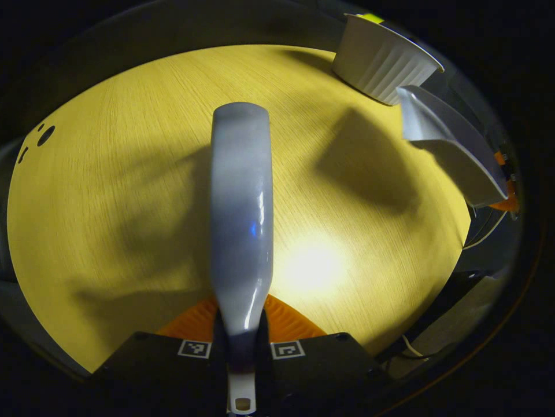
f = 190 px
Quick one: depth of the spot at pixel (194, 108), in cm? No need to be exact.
Roughly 15 cm.
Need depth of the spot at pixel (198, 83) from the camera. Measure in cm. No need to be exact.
It's about 16 cm away.
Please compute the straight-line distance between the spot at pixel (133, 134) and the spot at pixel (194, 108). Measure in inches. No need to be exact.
Somewhere around 3 in.
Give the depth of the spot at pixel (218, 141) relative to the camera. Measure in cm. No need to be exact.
The camera is 9 cm from the spot at pixel (218, 141).
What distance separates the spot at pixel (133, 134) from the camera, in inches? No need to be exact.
5 in or so.
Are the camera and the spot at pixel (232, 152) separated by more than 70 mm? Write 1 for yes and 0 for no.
1
